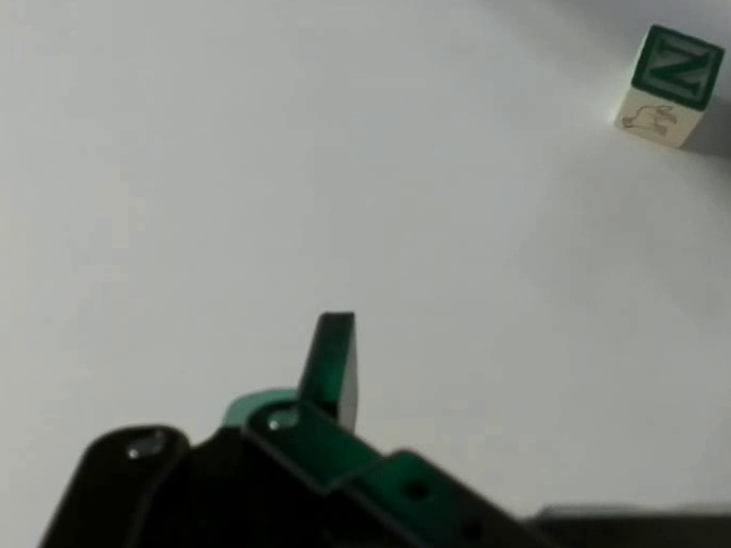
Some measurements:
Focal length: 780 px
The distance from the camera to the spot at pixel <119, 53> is 329 mm.
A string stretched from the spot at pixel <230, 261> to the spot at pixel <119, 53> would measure 105 mm.
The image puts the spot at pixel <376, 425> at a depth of 281 mm.
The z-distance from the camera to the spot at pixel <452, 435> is 278 mm.
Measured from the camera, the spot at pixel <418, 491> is 93 mm away.
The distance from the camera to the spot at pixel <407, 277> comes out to 295 mm.
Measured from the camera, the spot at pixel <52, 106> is 325 mm away.
